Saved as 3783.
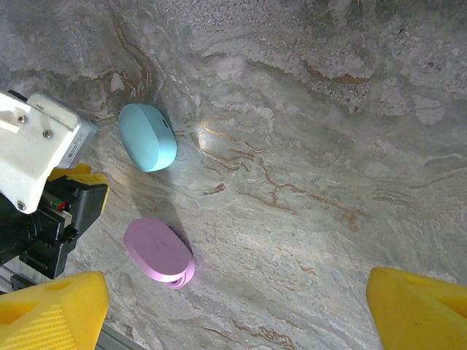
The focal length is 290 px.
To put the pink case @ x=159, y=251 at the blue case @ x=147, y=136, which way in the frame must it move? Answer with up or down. Up.
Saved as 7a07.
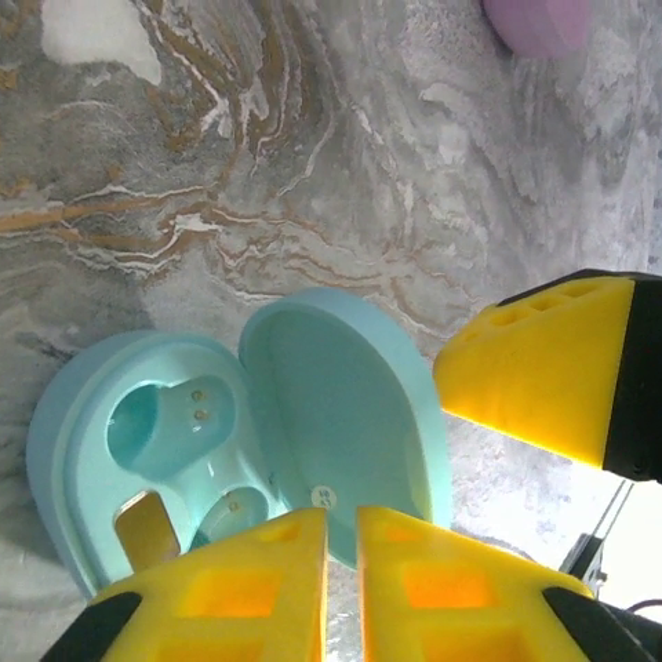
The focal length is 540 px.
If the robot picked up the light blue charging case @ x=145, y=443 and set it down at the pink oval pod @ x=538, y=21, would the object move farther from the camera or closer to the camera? Farther.
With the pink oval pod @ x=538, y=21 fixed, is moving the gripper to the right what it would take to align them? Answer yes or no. Yes.
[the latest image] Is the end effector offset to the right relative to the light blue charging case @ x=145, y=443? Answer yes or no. Yes.
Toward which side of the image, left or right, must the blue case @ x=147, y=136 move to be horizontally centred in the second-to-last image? Right.
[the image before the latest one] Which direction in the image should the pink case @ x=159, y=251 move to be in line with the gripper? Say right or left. Right.
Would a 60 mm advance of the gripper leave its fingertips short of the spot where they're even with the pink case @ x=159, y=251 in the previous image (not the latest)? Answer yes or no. Yes.
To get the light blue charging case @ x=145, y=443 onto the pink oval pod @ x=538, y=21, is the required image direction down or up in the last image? Up.
